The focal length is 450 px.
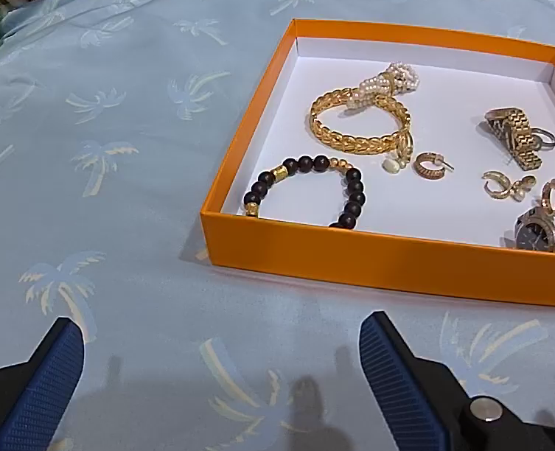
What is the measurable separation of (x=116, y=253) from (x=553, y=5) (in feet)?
1.378

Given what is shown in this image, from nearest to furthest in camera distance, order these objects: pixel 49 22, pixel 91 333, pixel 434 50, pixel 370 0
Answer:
1. pixel 91 333
2. pixel 434 50
3. pixel 370 0
4. pixel 49 22

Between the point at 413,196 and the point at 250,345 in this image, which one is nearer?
the point at 250,345

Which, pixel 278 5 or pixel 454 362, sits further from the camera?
pixel 278 5

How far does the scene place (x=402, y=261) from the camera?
16.3 centimetres

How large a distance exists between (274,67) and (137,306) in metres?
0.169

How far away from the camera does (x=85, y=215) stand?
21.7cm

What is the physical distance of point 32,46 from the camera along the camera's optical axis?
1.131 ft

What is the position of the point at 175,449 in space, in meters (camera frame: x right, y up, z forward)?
(-0.031, -0.074, 0.134)

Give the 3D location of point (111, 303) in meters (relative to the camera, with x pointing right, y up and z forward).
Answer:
(-0.068, -0.033, 0.178)

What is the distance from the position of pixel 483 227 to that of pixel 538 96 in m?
0.149

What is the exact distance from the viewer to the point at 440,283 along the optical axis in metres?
0.167

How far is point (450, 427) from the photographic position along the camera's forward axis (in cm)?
7.4

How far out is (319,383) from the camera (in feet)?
0.496

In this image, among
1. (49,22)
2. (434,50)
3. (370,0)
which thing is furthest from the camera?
(49,22)

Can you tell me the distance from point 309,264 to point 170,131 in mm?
139

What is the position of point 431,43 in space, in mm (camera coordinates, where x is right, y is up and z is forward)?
(114, 127, 294)

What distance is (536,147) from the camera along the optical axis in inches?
9.28

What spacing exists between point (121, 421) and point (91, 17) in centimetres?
36.9

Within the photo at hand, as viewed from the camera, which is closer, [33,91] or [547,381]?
[547,381]

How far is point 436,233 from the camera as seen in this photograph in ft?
0.657

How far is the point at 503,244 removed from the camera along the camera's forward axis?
193 mm

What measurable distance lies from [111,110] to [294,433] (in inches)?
9.59
